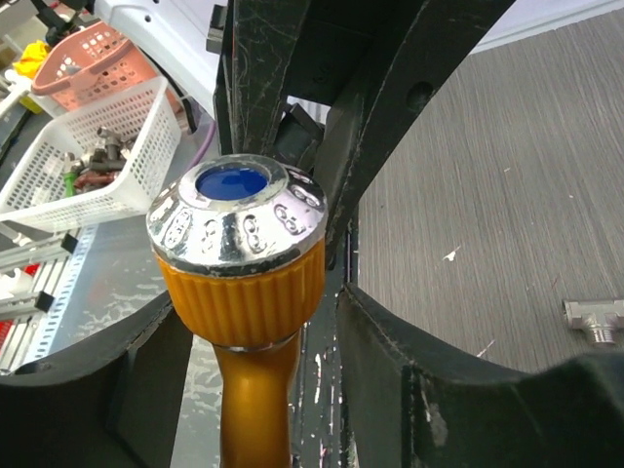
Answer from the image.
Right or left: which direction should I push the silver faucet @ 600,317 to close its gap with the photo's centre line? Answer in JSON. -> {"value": "left"}
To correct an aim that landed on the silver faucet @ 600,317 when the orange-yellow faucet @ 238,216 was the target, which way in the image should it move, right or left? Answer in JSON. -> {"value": "left"}
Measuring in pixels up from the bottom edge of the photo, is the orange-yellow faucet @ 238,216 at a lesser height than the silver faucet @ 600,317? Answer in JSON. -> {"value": "no"}
